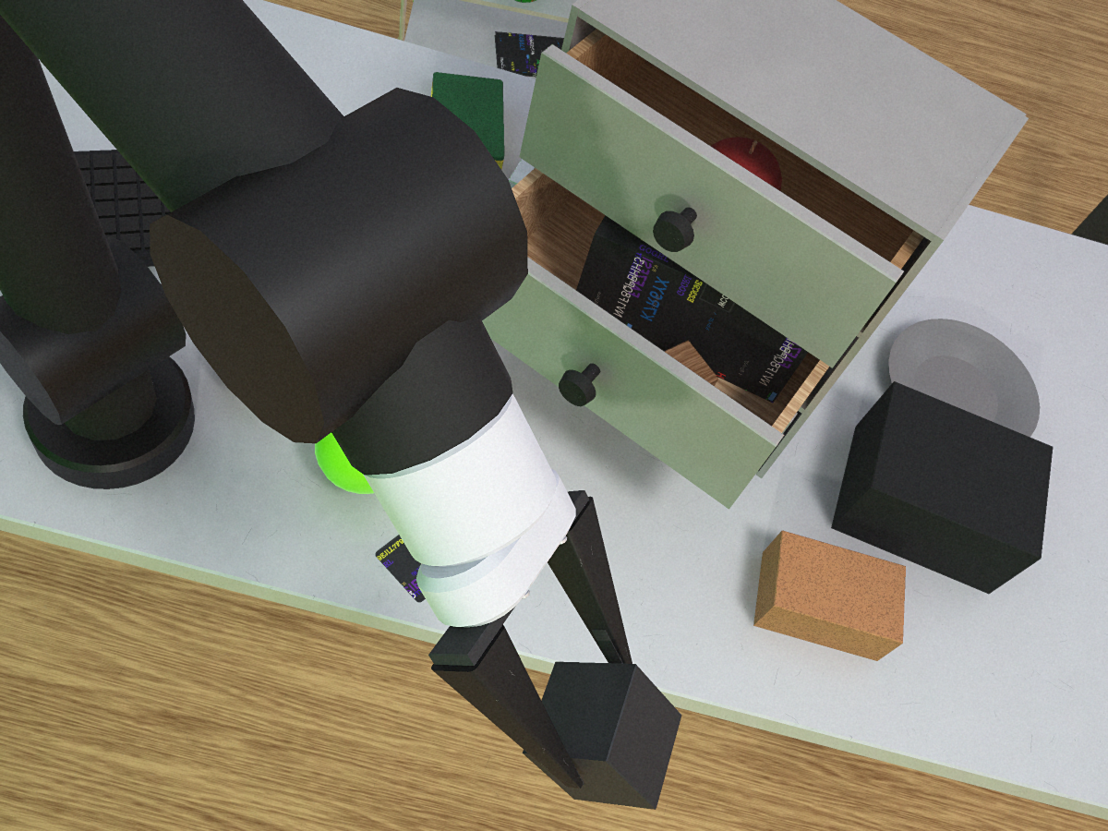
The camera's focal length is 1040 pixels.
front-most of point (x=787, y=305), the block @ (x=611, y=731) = The block @ (x=611, y=731).
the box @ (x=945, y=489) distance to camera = 842 mm.
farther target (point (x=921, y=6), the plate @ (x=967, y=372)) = Point (x=921, y=6).
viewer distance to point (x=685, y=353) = 772 mm.
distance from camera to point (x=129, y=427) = 779 mm.
